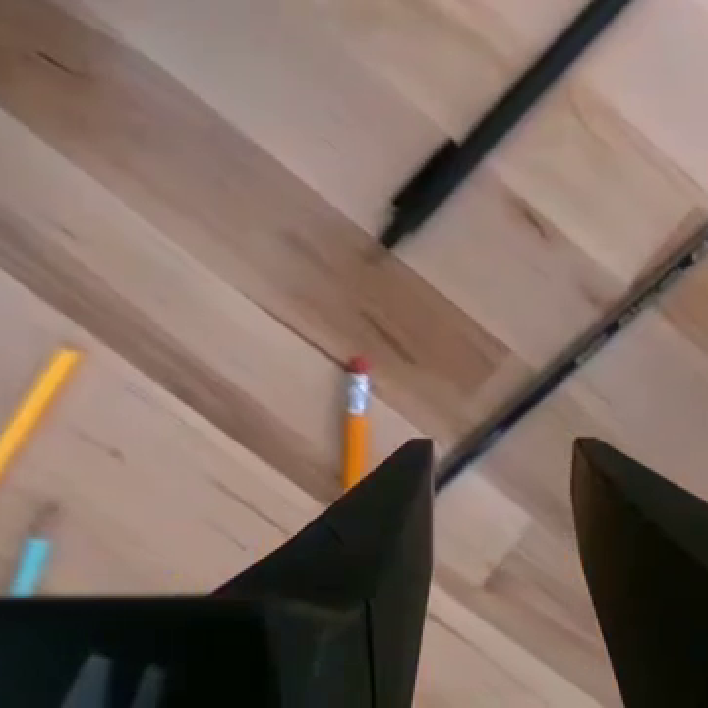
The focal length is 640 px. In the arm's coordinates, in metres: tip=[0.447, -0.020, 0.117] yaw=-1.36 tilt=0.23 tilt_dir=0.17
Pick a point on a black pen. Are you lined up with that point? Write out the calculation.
Black pen: at (510, 115)
Spot straight below the gripper: (476, 361)
Gap right in the picture ≈ 0.011 m
Gap up in the picture ≈ 0.086 m
Picture right, in the arm's axes = (cos(yaw), sin(yaw)) = (cos(-1.36), sin(-1.36)) = (0.209, -0.978)
Picture up, in the arm's axes = (-sin(yaw), cos(yaw)) = (0.978, 0.209)
Move = gap right × picture right + gap up × picture up = 0.011 × (0.209, -0.978) + 0.086 × (0.978, 0.209) = (0.086, 0.007) m
Target = tip + move = (0.447, -0.020) + (0.086, 0.007) = (0.533, -0.013) m
Length of the move = √(0.086² + 0.007²) = 0.086 m
Lined up (within 0.02 m)? 0.086 ≥ 0.02, so no
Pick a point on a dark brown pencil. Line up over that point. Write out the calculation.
Dark brown pencil: at (585, 354)
Spot straight below the gripper: (476, 361)
Gap right in the picture ≈ 0.040 m
Gap up in the picture ≈ 0.003 m
Picture right, in the arm's axes = (cos(yaw), sin(yaw)) = (cos(-1.36), sin(-1.36)) = (0.209, -0.978)
Picture up, in the arm's axes = (-sin(yaw), cos(yaw)) = (0.978, 0.209)
Move = gap right × picture right + gap up × picture up = 0.040 × (0.209, -0.978) + 0.003 × (0.978, 0.209) = (0.011, -0.038) m
Target = tip + move = (0.447, -0.020) + (0.011, -0.038) = (0.458, -0.058) m
Length of the move = √(0.011² + (-0.038)²) = 0.040 m
Already lined up (within 0.02 m)? 0.040 ≥ 0.02, so no
